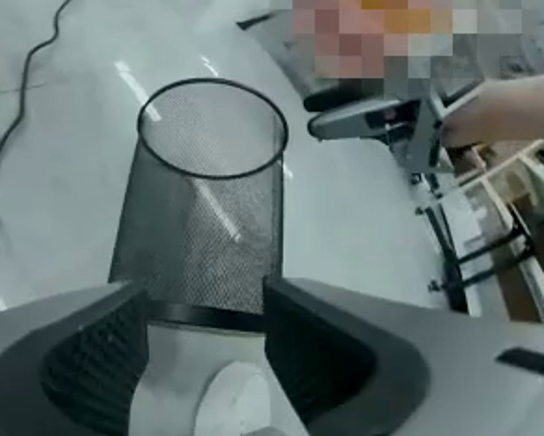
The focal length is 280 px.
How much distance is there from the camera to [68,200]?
31.7cm

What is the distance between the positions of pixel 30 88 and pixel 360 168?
4.632 feet

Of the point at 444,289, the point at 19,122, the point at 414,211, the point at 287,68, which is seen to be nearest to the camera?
the point at 19,122

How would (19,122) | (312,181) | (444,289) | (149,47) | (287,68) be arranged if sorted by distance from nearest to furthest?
(19,122) < (149,47) < (312,181) < (287,68) < (444,289)

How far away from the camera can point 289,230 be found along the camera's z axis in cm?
71.7

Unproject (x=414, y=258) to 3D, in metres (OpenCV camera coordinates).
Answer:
(0.779, 0.237, 1.561)

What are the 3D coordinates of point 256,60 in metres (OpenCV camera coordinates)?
(-0.044, -0.623, 1.010)

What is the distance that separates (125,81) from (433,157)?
0.537 meters

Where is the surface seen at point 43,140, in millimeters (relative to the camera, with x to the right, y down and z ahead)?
(-322, -97, 306)

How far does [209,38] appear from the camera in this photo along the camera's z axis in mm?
801

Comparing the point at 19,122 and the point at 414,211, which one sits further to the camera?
the point at 414,211

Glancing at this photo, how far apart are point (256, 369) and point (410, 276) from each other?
1144mm

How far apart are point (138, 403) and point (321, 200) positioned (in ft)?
2.454

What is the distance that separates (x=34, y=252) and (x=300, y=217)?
62.8 cm

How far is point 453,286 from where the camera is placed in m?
1.710

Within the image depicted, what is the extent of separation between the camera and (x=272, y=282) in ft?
0.333

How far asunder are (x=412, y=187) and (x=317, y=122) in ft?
8.334

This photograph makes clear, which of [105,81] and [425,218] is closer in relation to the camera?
[105,81]

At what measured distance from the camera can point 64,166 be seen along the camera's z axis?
324 millimetres

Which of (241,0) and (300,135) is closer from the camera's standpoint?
(300,135)

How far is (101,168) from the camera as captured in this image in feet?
1.218

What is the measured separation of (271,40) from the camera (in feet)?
4.221

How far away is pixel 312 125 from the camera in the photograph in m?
0.308
